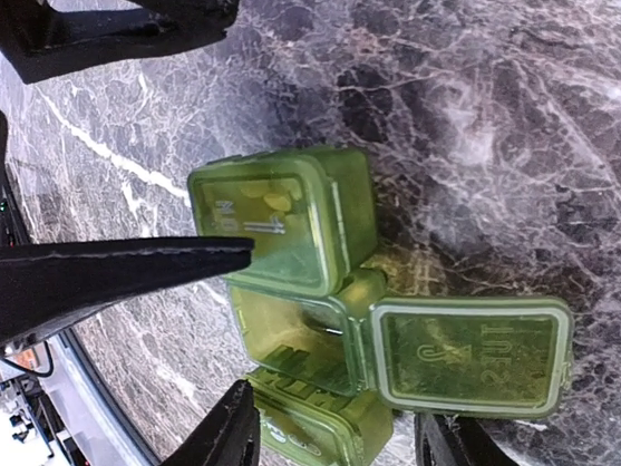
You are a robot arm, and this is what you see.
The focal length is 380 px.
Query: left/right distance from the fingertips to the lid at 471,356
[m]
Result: Right 0.025 m.
